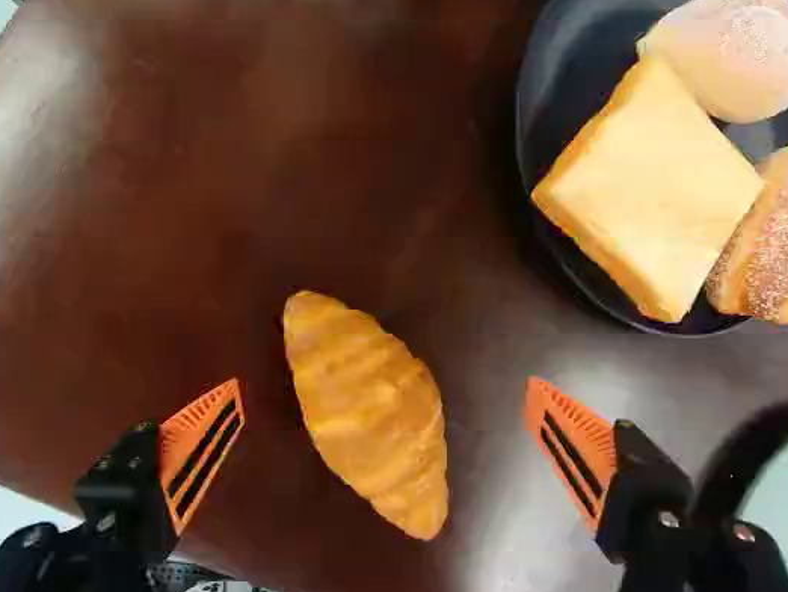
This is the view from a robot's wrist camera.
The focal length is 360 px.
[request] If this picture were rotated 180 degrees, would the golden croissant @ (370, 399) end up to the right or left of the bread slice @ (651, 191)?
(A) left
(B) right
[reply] (B) right
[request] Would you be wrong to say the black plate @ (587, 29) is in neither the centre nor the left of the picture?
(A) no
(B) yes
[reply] (A) no
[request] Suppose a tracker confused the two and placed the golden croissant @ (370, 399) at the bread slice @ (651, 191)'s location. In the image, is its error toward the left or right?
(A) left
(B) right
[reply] (B) right
